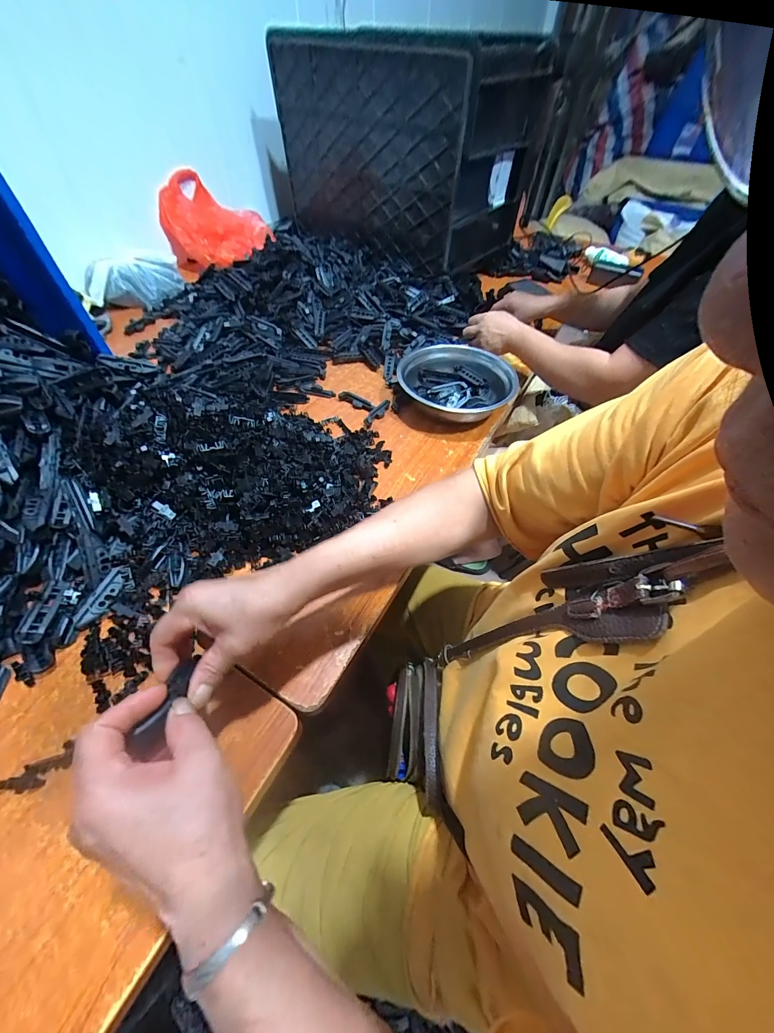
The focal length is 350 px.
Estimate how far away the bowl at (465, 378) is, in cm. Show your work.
Edges: (401, 359), (511, 402)
Real size: about 21.5 cm
Size in the image = sqrt((511 - 401)^2 + (402 - 359)^2) = 118 px
Depth = focal length * real size / size in the image = 350 * 21.5 / 118 = 63.8 cm
